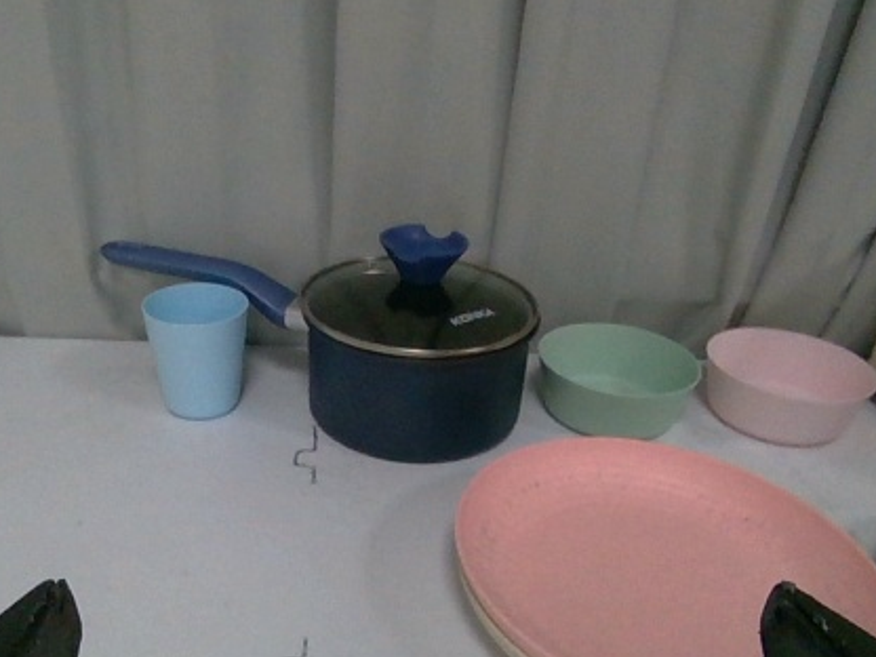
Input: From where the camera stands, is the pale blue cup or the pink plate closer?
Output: pink plate
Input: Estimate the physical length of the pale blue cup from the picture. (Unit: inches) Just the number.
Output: 4.0
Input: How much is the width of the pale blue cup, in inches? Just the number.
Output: 2.5
